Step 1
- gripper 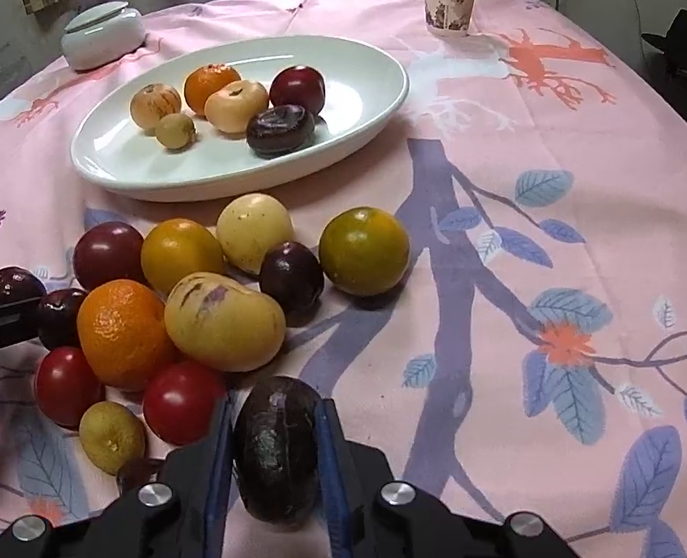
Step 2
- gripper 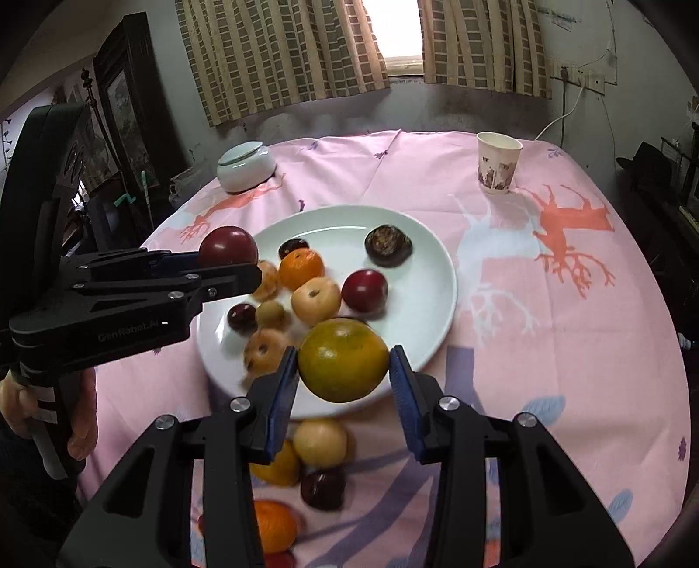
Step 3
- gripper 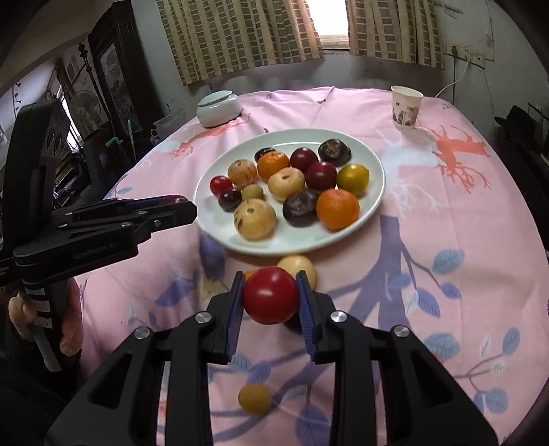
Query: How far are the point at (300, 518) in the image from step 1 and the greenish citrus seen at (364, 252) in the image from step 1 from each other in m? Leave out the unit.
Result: 0.103
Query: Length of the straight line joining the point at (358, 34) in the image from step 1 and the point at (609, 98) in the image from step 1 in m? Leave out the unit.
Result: 0.294
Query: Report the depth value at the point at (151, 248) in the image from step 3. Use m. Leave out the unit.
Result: 0.274
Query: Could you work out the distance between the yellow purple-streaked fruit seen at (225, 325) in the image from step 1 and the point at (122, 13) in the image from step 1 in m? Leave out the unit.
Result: 0.628
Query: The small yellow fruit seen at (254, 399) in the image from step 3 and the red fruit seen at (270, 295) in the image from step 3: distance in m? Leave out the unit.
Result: 0.097
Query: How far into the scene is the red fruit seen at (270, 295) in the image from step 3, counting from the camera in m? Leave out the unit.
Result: 0.099
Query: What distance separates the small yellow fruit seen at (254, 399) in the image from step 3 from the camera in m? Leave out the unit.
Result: 0.116
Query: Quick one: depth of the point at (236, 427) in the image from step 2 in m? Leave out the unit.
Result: 0.063
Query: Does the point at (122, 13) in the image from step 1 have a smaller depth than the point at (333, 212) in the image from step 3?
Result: No.
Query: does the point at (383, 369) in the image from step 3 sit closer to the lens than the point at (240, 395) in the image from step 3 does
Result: Yes.
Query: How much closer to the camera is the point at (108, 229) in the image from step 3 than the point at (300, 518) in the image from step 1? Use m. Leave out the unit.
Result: 0.040
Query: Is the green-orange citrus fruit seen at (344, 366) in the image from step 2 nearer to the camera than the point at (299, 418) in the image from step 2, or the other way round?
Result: green-orange citrus fruit seen at (344, 366) in the image from step 2
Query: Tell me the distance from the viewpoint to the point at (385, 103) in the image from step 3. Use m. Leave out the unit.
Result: 0.439
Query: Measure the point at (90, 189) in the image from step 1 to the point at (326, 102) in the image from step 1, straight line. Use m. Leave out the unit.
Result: 0.191
